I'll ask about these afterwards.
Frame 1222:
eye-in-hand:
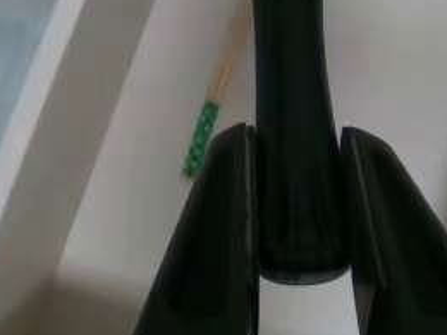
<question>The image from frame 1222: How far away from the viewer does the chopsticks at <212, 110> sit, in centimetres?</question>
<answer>approx. 50.5 cm</answer>
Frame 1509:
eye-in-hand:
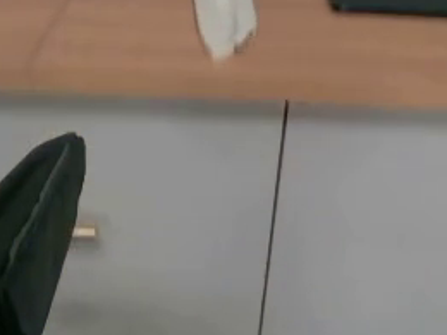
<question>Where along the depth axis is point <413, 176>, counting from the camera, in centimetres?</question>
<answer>approx. 38.2 cm</answer>
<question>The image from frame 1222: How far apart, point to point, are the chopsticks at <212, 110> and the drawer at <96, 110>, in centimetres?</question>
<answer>approx. 10.1 cm</answer>
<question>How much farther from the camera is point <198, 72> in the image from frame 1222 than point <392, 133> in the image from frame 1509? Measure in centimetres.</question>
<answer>16.0 cm</answer>
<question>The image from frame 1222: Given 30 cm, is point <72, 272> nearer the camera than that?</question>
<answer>no</answer>
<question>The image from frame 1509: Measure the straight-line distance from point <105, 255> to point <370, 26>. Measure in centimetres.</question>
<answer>approx. 26.2 cm</answer>
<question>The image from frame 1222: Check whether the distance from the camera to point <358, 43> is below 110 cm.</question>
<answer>yes</answer>
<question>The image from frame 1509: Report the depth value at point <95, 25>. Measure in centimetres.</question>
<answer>approx. 36.3 cm</answer>
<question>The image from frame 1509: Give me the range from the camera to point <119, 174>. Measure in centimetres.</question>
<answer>approx. 38.5 cm</answer>
